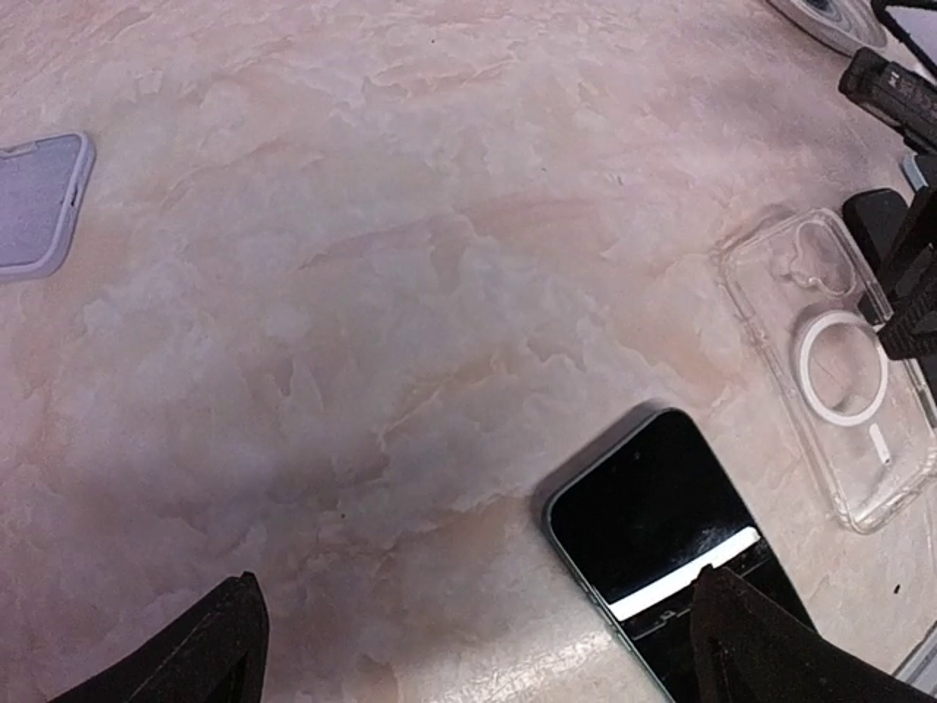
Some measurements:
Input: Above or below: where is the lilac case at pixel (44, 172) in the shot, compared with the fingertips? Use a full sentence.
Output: In the shot, the lilac case at pixel (44, 172) is above the fingertips.
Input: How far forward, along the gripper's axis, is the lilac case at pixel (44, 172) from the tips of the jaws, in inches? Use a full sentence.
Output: The axial distance from the jaws to the lilac case at pixel (44, 172) is 5.5 inches.
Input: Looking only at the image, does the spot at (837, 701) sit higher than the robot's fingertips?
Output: No.
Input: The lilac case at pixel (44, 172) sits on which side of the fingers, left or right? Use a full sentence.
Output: To center on the lilac case at pixel (44, 172), the arm must translate left.
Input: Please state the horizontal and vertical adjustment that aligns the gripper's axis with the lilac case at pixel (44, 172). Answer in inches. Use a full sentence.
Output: The alignment correction needed for the lilac case at pixel (44, 172) in gripper coordinates is 8.2 inches to the left and 3.4 inches up.
